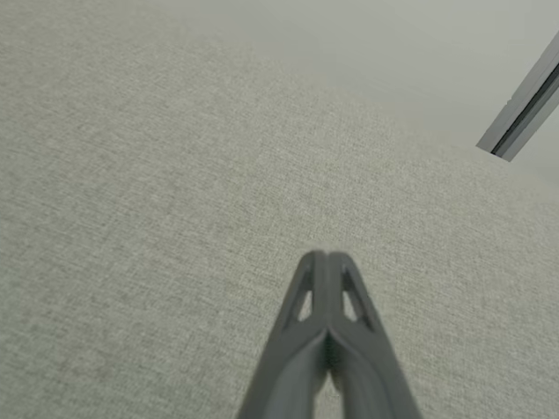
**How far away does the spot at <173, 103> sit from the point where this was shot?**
10.8 inches.

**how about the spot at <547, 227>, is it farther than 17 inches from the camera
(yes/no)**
No.

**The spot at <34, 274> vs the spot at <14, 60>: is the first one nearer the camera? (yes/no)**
Yes.

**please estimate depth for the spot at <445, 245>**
9.6 inches.

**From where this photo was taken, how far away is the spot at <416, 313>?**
7.8 inches.

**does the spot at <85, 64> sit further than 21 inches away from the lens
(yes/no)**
No.

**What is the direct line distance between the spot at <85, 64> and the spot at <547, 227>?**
13.2 inches.

